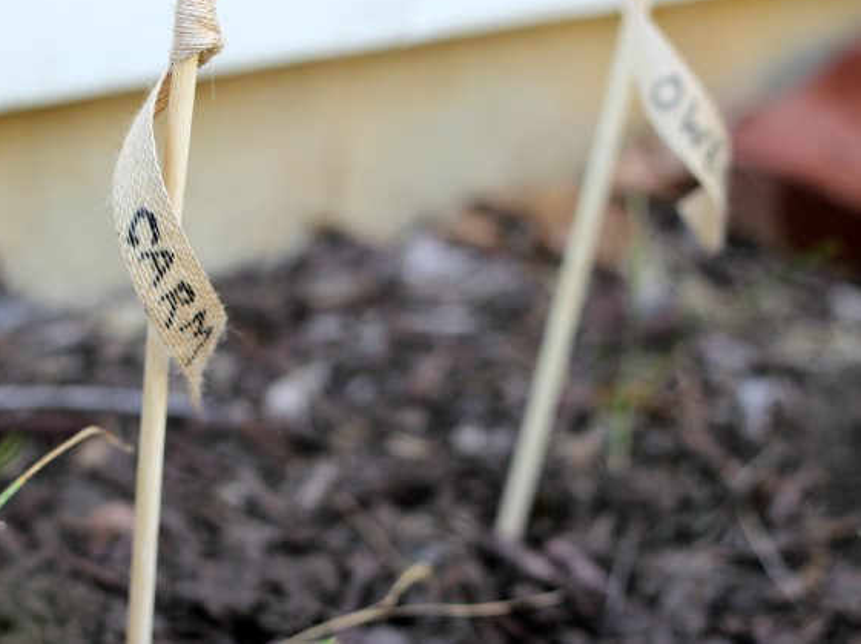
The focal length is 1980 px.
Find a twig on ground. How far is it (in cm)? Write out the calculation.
Location: (769, 557)
Edge pixels: (738, 508), (798, 601)
Apparent size = sqrt((798 - 738)^2 + (601 - 508)^2) = 111 px
Physical size ≈ 3.0 cm
Depth = focal length * physical size / apparent size = 1980 * 3.0 / 111 = 53.5 cm
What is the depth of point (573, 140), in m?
0.709
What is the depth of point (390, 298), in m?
0.623
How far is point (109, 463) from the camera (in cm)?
51.2
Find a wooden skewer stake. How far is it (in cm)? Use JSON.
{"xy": [570, 299], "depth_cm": 47.8}
